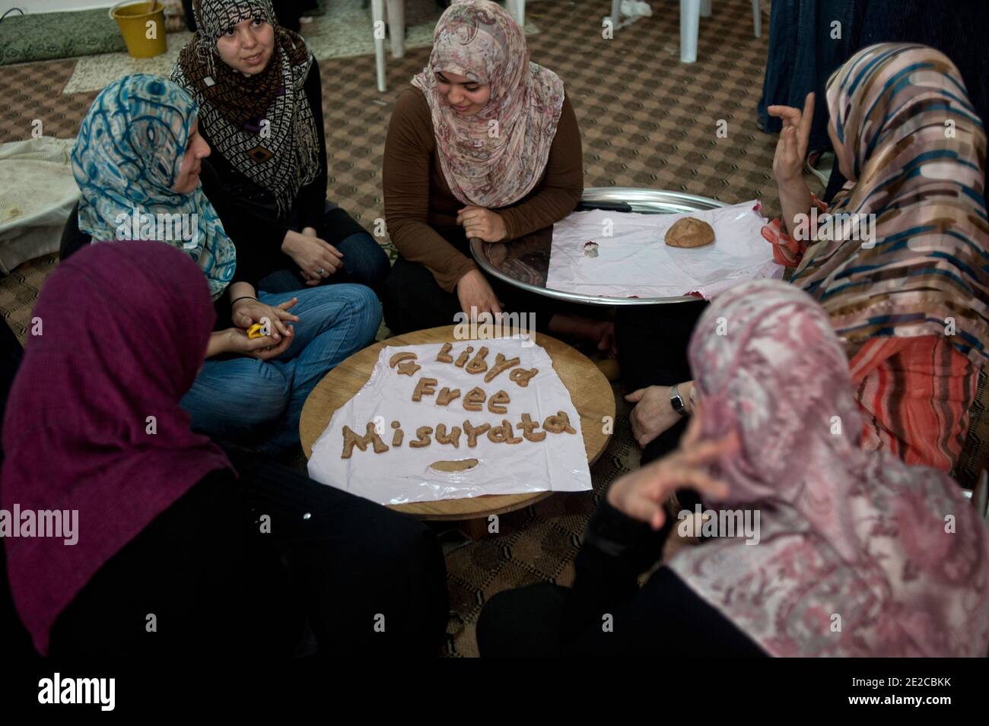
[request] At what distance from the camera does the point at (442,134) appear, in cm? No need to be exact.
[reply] Around 261 centimetres
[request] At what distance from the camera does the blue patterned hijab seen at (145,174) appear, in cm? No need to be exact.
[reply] Around 232 centimetres
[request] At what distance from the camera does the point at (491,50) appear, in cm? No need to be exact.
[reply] Around 246 centimetres
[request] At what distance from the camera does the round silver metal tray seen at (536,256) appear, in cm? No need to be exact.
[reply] Around 267 centimetres
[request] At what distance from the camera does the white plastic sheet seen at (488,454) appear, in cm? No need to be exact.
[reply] Around 225 centimetres
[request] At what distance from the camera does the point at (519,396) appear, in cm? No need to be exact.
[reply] Around 237 centimetres
